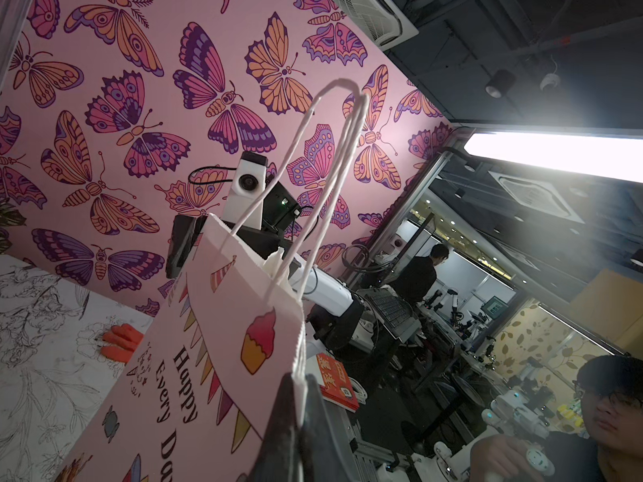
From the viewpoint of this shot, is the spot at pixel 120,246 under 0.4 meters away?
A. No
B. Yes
A

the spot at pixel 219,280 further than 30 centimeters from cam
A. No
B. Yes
A

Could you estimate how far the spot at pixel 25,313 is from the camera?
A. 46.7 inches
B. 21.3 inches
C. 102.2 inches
B

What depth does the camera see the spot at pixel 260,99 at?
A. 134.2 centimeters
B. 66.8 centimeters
B

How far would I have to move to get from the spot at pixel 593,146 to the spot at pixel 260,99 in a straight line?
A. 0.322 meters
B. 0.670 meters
B

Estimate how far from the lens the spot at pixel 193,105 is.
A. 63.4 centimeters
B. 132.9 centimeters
A

